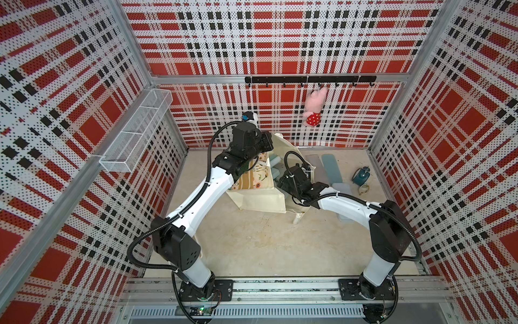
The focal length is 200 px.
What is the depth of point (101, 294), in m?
0.656
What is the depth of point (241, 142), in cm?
55.2
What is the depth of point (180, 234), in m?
0.424
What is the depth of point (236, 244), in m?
0.868
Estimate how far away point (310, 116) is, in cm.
99.7
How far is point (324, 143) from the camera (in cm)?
127.2
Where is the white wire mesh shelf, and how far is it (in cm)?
(124, 156), 69.5 cm
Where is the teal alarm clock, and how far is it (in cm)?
(362, 175), 99.5 cm
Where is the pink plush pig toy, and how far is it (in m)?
(315, 101), 0.936 m
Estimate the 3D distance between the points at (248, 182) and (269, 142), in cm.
24.1
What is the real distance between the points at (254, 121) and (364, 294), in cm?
73.2
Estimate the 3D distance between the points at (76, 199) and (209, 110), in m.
0.690
